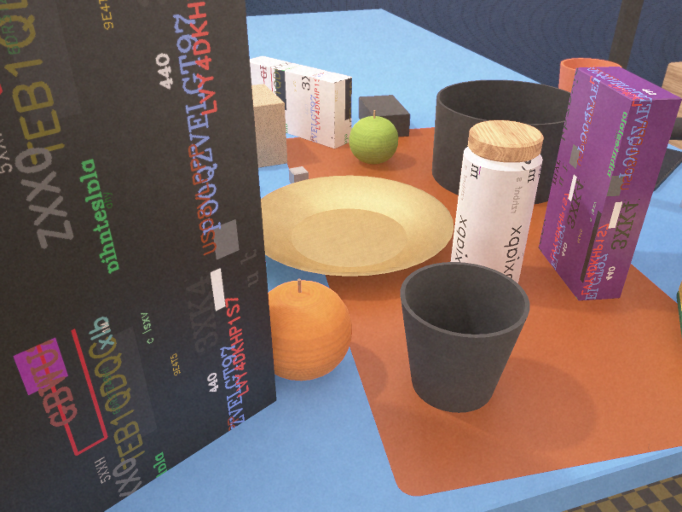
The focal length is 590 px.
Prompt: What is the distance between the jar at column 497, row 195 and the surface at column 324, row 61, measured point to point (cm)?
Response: ~84.9 centimeters.

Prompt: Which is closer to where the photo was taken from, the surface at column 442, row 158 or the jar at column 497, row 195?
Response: The jar at column 497, row 195.

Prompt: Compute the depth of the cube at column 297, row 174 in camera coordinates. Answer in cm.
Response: ~69.3 centimeters.

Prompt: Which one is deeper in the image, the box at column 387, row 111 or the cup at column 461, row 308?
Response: The box.

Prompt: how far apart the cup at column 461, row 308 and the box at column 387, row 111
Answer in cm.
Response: ~47.4 centimeters.

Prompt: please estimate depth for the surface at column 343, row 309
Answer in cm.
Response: ~41.2 centimeters.

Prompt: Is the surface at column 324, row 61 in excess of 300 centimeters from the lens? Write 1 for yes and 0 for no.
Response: 0

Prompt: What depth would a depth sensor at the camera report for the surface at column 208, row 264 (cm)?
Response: ~31.9 centimeters.

